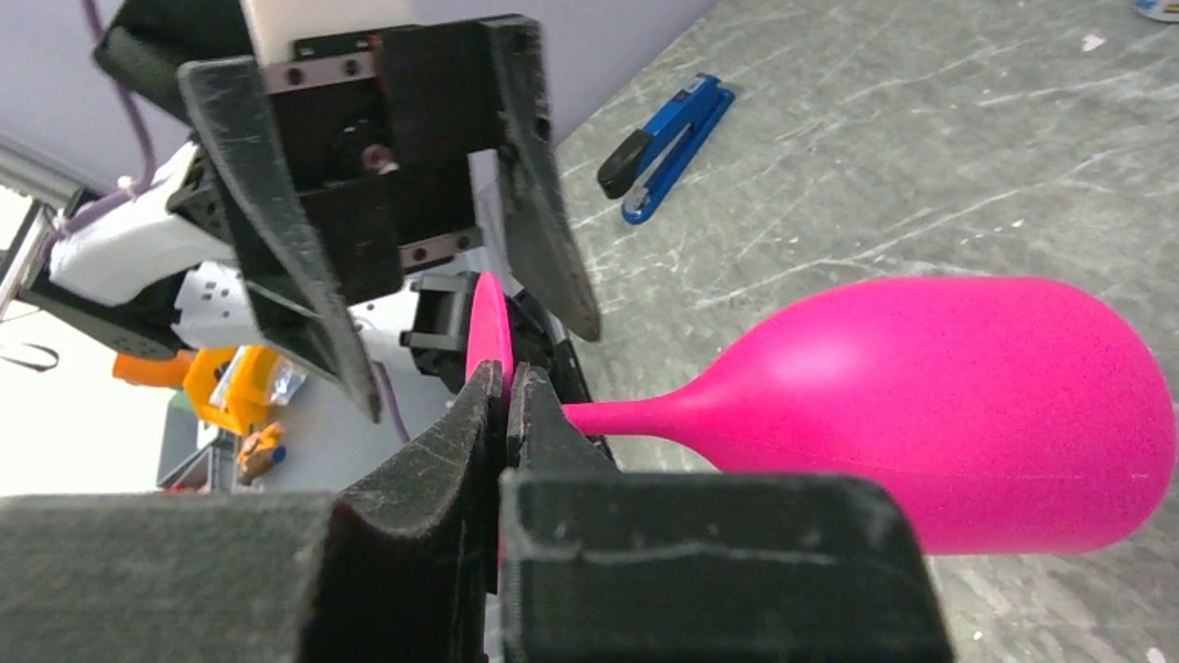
the blue stapler at 669,141 compared to the bowl at 983,403, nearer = bowl
the blue stapler at 669,141 long side (cm) = 14
the blue stapler at 669,141 grip opening (cm) = 6
